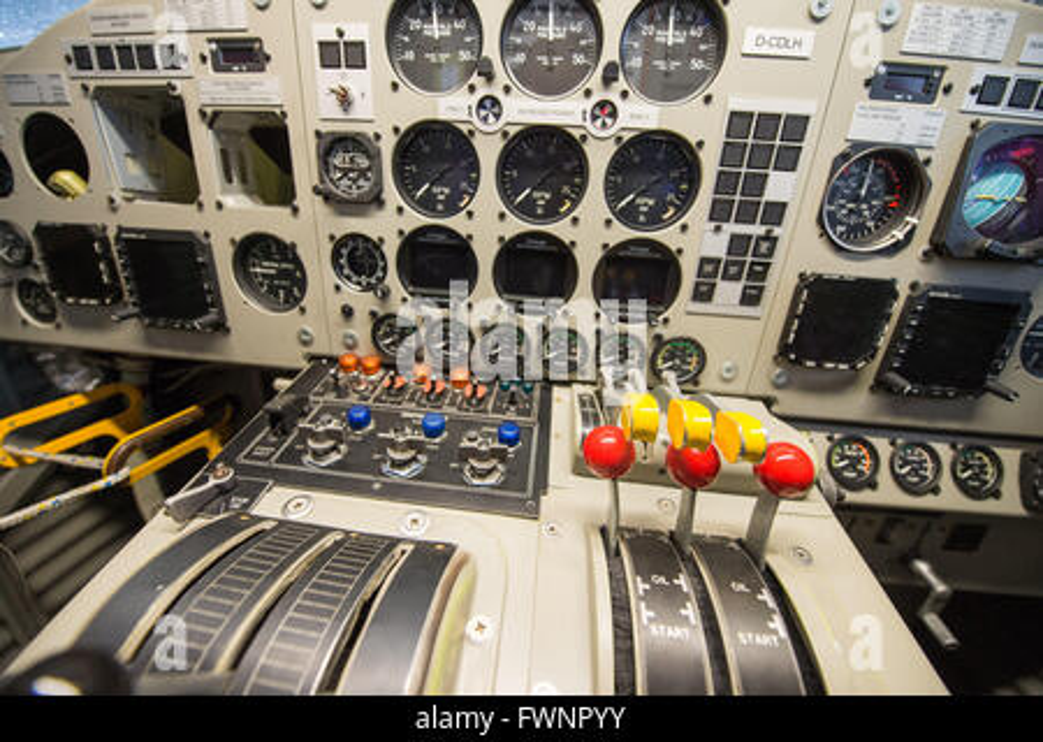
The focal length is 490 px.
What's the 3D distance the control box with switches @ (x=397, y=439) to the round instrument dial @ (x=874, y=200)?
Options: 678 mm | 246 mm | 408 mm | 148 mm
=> 408 mm
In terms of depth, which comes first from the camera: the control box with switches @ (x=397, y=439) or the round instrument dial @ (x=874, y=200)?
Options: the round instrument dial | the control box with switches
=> the control box with switches
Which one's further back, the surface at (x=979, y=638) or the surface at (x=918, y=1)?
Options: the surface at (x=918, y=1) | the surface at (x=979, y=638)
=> the surface at (x=979, y=638)
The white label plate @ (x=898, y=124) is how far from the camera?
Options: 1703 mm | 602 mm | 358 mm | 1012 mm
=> 358 mm
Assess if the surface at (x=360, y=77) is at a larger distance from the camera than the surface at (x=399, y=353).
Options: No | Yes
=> No
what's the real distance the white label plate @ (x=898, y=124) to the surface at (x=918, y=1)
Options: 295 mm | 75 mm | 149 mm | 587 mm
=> 75 mm
